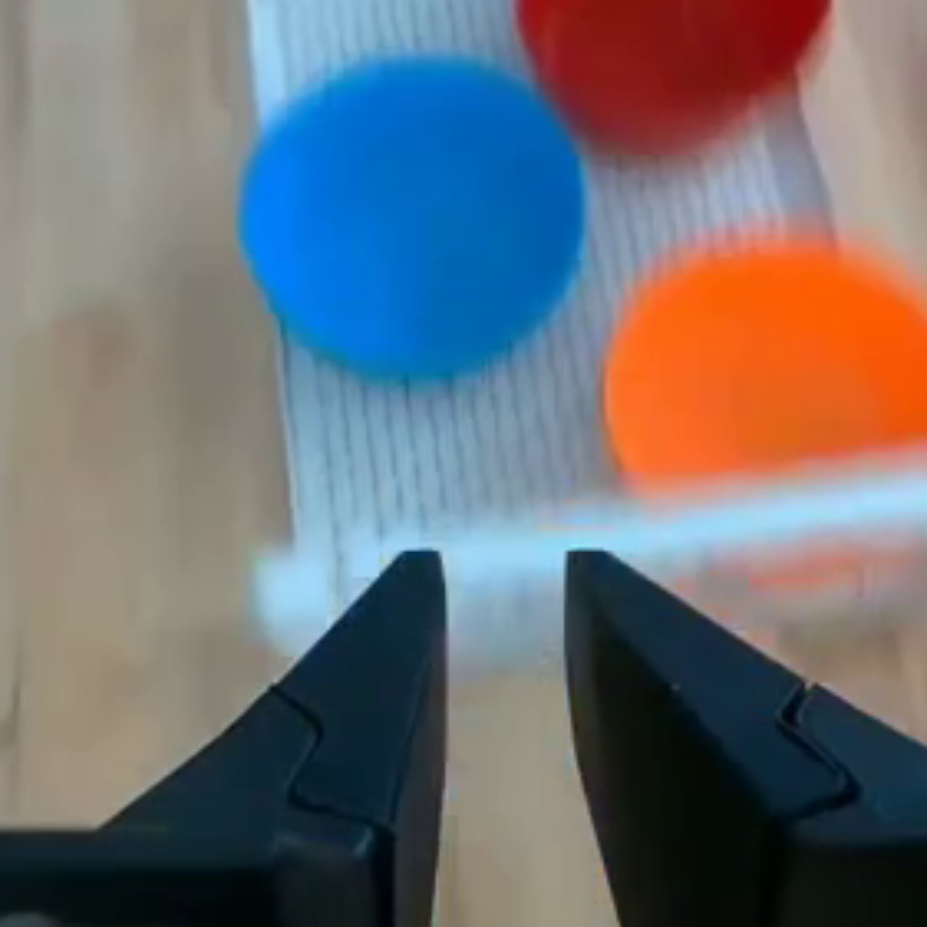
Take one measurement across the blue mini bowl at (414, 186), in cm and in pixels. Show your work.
Real size ≈ 12.0 cm
Edge pixels: (242, 219), (582, 219)
Apparent size = 582 − 242 = 340 px
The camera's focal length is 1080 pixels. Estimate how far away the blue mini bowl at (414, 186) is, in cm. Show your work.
Depth = focal length × real size / apparent size = 1080 × 12.0 / 340 = 38.1 cm
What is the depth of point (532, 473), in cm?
39.3
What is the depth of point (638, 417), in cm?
38.5
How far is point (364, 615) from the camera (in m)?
0.089
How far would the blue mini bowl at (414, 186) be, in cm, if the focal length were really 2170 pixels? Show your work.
Depth = focal length × real size / apparent size = 2170 × 12.0 / 340 = 76.6 cm
